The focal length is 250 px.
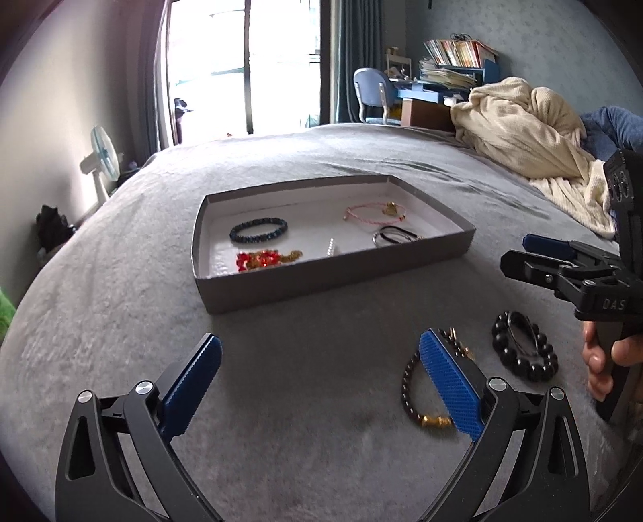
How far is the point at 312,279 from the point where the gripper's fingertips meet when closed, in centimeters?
6.8

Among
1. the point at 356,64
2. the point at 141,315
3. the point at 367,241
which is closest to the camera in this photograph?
the point at 141,315

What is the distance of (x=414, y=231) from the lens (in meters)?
0.302

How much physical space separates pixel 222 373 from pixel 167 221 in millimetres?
277

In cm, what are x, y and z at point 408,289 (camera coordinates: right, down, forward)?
(7.8, 2.1, 21.3)

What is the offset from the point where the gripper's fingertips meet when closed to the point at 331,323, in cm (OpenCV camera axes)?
(0.8, 0.8, 5.0)

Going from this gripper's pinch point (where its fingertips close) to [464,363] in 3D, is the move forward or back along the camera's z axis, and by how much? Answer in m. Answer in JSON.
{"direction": "back", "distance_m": 0.054}

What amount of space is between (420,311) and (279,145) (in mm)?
721

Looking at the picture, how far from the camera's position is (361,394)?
0.440 feet

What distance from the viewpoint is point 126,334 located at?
0.152 m

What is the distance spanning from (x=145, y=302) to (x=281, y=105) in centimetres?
273.1

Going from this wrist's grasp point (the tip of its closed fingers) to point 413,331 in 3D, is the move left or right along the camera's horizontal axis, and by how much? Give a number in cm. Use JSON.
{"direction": "right", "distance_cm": 7.0}

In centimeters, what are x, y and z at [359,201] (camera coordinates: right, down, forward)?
(5.8, -9.8, 36.9)

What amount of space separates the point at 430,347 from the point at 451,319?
10.5 centimetres

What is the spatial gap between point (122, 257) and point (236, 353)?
0.731ft

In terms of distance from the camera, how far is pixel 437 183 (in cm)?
46.7

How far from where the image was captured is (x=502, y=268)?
0.136 m

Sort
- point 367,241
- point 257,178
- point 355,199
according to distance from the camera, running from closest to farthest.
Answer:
point 367,241 → point 355,199 → point 257,178

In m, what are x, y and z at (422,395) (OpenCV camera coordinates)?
(0.063, 0.081, 0.130)

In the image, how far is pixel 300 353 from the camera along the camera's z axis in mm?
158

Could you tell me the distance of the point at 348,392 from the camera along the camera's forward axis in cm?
13.5

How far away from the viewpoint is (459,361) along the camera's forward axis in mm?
78

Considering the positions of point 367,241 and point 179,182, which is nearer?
point 367,241

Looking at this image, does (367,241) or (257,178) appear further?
(257,178)

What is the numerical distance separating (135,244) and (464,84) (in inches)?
66.32

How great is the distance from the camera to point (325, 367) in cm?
15.0

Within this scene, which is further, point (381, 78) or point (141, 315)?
point (381, 78)
